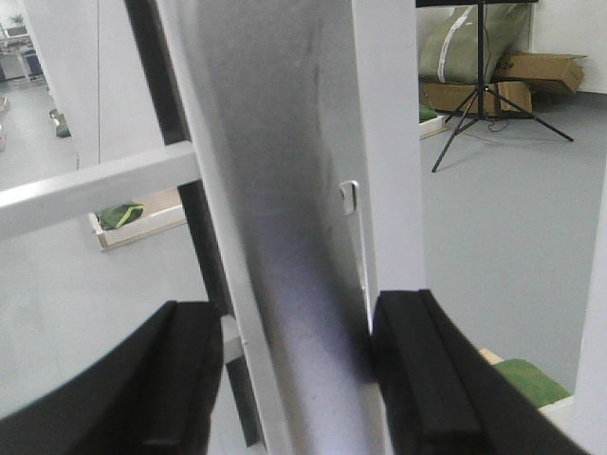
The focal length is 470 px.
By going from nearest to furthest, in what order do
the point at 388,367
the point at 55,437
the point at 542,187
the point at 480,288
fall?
the point at 55,437
the point at 388,367
the point at 480,288
the point at 542,187

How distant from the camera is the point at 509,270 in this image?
5.280 ft

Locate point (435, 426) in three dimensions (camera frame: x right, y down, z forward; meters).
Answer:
(0.021, 0.033, 0.071)

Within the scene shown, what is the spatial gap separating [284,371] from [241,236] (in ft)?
0.119

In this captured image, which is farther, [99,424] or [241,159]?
[241,159]

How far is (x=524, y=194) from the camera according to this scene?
2064 mm

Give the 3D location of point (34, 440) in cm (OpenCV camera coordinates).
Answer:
(-3.5, 3.2, 6.4)

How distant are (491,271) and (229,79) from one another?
1.690 metres

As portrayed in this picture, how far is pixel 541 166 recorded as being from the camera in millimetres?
2290

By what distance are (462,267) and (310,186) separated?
5.534ft

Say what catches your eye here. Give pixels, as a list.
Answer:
- grey handle [350, 197]

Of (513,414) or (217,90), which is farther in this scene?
(217,90)

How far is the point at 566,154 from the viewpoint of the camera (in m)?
2.335

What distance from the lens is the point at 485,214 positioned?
197.9cm

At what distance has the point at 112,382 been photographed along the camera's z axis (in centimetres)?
7.8

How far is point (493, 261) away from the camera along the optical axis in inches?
65.89

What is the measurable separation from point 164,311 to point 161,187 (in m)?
0.115

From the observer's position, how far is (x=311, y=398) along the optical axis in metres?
0.118
